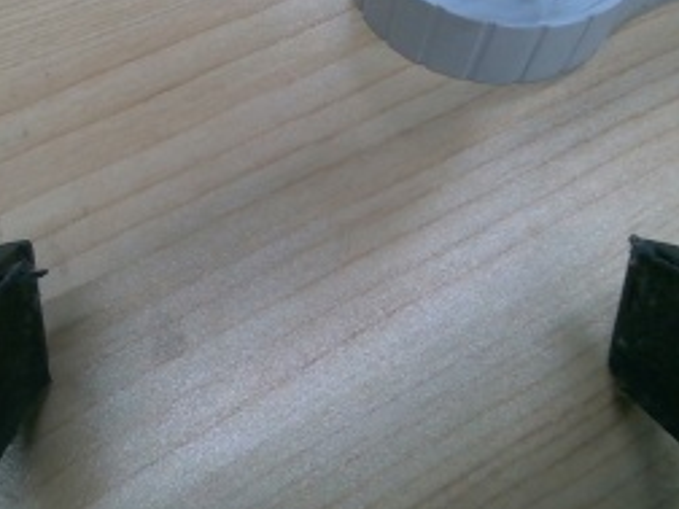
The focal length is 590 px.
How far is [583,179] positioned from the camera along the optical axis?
4.60 inches

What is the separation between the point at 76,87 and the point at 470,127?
81mm

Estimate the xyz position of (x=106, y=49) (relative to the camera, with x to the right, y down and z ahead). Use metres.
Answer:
(-0.050, -0.044, 0.119)

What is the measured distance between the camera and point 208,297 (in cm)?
9.9

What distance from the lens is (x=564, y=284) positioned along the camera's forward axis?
107 millimetres

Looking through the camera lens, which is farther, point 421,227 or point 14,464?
point 421,227

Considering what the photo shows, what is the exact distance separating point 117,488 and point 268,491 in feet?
0.074

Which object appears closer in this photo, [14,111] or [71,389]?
[71,389]

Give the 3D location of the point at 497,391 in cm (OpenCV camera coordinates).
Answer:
(2.5, 2.2, 9.8)

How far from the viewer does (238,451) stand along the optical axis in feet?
0.293

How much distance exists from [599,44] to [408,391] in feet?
0.277

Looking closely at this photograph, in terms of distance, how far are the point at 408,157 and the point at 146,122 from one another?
0.052m

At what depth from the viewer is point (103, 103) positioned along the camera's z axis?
0.372 ft

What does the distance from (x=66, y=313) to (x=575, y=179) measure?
96mm

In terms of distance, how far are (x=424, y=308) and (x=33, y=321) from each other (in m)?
0.062

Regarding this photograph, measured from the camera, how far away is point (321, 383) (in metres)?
0.095

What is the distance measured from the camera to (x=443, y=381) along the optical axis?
3.84 inches

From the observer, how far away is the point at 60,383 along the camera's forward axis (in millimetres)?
90

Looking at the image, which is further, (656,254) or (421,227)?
(421,227)

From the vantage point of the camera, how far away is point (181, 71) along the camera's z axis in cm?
11.9

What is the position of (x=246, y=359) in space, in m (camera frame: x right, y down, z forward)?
(-0.015, 0.017, 0.095)
